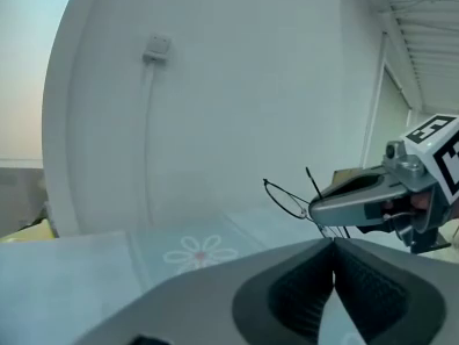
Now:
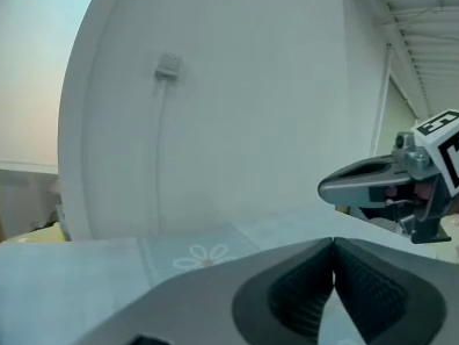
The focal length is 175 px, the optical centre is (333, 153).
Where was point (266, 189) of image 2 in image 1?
[259, 179]
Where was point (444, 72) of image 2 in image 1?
[439, 63]
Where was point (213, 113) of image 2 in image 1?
[204, 99]
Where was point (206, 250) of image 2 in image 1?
[199, 242]
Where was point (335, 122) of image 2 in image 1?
[330, 110]
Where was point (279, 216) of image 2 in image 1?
[274, 205]
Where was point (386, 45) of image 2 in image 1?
[382, 34]
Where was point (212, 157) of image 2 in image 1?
[203, 145]
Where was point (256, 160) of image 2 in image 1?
[249, 149]
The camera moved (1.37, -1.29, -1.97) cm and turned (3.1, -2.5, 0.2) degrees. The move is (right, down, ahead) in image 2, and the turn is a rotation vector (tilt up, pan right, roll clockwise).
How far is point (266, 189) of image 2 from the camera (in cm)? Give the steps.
In image 1: (259, 179)
Lens distortion: small
Corrected for the turn = (259, 179) rotated by (-3.1, 2.5, -0.2) degrees = (267, 188)
Shift in x = 267 - 266 = 1 px, too small to triangulate
Depth by eye: about 90.2 cm
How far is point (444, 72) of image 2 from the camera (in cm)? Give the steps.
In image 1: (439, 63)
Lens distortion: too large to triangulate
Depth by eye: about 242.7 cm
